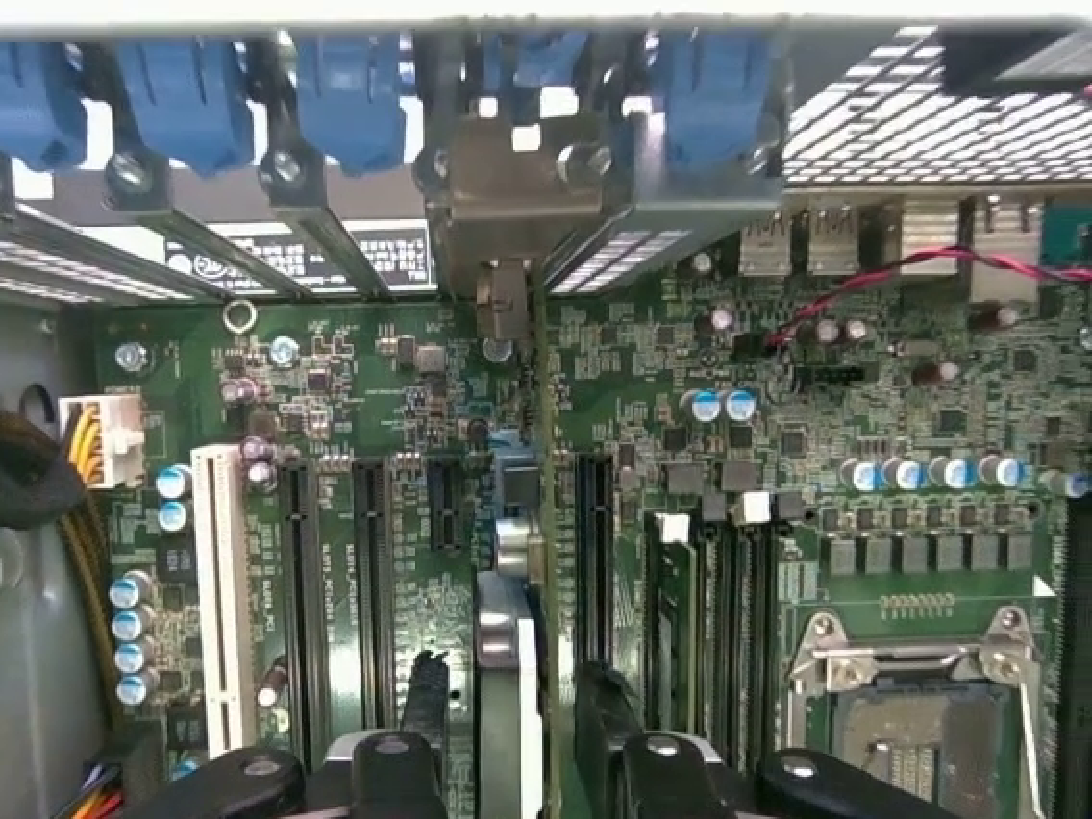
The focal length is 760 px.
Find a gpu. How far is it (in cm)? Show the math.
Location: (514, 733)
Edges: (476, 734), (541, 732)
Span in the image = sqrt((541 - 476)**2 + (734 - 732)**2) = 65 px
True span ~ 1.2 cm
Depth = focal length * true span / span in the image = 760 * 1.2 / 65 = 14.0 cm
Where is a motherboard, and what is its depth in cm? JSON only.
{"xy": [345, 406], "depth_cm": 21.0}
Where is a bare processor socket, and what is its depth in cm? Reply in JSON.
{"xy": [919, 719], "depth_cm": 22.1}
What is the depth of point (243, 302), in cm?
20.5
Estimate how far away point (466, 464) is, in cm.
21.2
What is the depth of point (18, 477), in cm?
15.8
